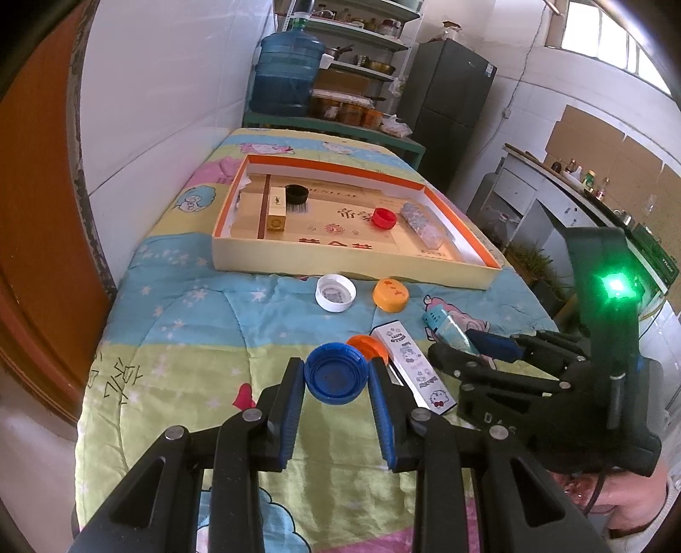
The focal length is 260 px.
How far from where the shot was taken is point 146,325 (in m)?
0.144

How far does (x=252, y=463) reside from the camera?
0.058 meters

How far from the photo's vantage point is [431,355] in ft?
0.596

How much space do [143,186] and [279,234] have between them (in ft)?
0.508

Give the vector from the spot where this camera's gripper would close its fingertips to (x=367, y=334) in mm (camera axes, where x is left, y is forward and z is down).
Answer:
(-22, 58, -7)

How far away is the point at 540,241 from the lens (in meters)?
1.200

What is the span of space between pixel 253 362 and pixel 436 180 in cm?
243.9

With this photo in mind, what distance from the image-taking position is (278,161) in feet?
1.111

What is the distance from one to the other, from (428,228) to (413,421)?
277 millimetres

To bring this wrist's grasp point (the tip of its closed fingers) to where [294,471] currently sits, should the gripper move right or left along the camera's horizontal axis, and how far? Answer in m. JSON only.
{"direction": "left", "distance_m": 0.021}

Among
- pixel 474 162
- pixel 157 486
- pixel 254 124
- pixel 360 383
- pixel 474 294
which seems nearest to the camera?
pixel 157 486

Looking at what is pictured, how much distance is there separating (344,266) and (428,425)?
0.160 metres

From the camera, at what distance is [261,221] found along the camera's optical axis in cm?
25.2

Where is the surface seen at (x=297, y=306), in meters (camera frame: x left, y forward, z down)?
(0.029, 0.189, 0.007)

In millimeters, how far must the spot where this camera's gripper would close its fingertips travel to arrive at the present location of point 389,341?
59

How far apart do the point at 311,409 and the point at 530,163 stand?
152.1cm

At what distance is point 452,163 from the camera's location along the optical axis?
198.3 centimetres

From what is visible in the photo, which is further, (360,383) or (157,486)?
(360,383)

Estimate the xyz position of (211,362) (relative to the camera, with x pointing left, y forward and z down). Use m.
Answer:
(0.075, 0.142, 0.040)

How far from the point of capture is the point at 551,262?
1.098m

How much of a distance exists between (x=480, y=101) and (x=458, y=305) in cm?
236.0

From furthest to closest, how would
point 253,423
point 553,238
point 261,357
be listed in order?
point 553,238 → point 261,357 → point 253,423

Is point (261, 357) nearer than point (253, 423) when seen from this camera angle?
No

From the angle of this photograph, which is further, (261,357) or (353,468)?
(261,357)

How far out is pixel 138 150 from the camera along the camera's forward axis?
0.522 ft

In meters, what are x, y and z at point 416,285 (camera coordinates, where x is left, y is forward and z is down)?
(-0.075, 0.238, -0.011)

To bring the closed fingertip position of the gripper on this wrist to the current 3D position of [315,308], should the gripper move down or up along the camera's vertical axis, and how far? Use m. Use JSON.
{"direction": "up", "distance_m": 0.026}
